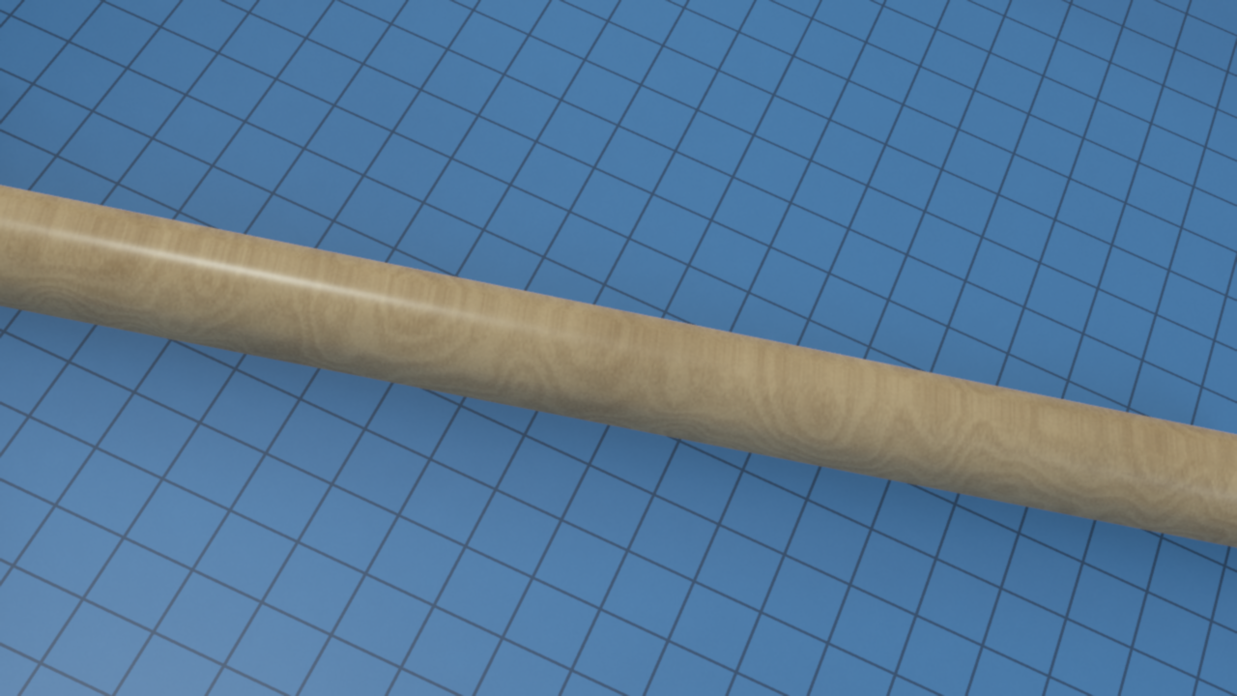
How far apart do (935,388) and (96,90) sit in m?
0.20

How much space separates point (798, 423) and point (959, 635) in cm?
5.7

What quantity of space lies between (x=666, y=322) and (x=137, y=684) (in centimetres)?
13.1

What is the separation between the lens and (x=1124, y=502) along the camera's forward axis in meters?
0.42

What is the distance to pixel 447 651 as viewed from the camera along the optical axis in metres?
0.39

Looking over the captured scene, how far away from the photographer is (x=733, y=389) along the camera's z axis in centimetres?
41.1

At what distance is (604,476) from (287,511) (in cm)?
6.8

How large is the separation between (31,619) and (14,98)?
0.430 ft

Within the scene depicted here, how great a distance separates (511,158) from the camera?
0.47m

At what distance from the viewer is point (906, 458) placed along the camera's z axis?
1.369 ft

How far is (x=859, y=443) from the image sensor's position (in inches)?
16.35

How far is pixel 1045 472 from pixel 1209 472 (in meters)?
0.04

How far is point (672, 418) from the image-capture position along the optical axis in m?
0.41

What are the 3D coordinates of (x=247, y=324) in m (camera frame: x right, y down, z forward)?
(-0.076, -0.005, 0.402)

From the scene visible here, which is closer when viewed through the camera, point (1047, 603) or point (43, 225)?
point (43, 225)

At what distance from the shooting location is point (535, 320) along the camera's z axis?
1.341ft

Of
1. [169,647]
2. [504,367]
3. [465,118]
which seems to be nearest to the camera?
[169,647]

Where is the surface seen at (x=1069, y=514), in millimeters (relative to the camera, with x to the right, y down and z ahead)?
(99, 36, 429)

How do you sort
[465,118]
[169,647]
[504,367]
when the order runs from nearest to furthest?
1. [169,647]
2. [504,367]
3. [465,118]

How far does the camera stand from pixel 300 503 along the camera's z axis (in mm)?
403

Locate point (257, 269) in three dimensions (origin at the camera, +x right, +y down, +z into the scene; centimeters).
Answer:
(-7.4, -1.6, 40.2)
